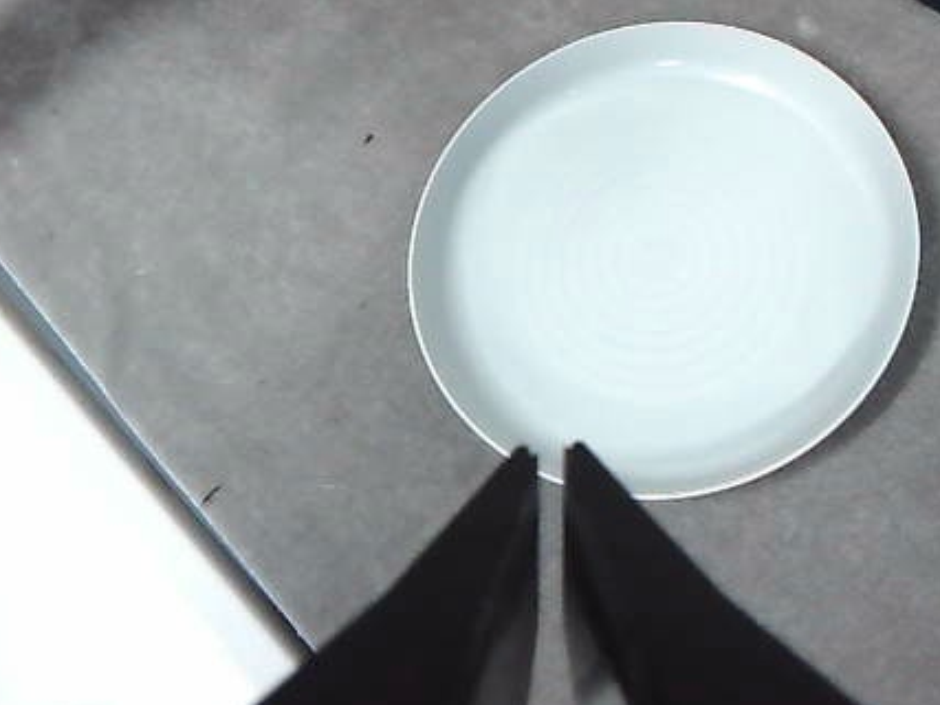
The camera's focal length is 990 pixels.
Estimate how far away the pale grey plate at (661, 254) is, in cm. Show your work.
Physical size ~ 18.5 cm
Edge pixels: (429, 177), (904, 333)
Size in the image = sqrt((904 - 429)**2 + (333 - 177)**2) = 500 px
Depth = focal length * physical size / size in the image = 990 * 18.5 / 500 = 36.6 cm
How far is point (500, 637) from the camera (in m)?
0.089
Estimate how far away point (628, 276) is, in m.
0.371
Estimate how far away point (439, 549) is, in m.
0.094
